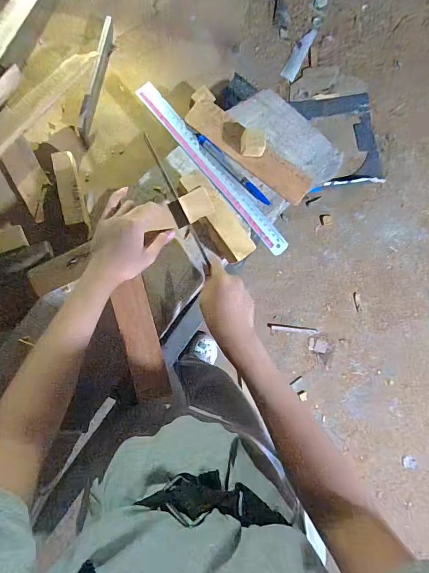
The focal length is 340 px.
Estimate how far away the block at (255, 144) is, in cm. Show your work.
Edges: (253, 128), (253, 157)
Real size parallel to the image plane: about 4.3 cm
Size in pixels = 157 - 128 = 29 px
Depth = focal length * real size / size in pixels = 340 * 4.3 / 29 = 50.4 cm
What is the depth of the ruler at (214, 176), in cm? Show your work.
Edges: (140, 87), (283, 252)
Real size parallel to the image plane: about 33.1 cm
Size in pixels = sqrt((283 - 140)^2 + (252 - 87)^2) = 218 px
Depth = focal length * real size / size in pixels = 340 * 33.1 / 218 = 51.6 cm
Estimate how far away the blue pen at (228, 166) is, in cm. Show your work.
Edges: (196, 133), (268, 205)
Real size parallel to the image plane: about 15.4 cm
Size in pixels = sqrt((268 - 196)^2 + (205 - 133)^2) = 102 px
Depth = focal length * real size / size in pixels = 340 * 15.4 / 102 = 51.3 cm
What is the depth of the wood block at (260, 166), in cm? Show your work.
Edges: (191, 106), (306, 195)
Real size parallel to the image plane: about 21.9 cm
Size in pixels = sqrt((306 - 191)^2 + (195 - 106)^2) = 145 px
Depth = focal length * real size / size in pixels = 340 * 21.9 / 145 = 51.4 cm
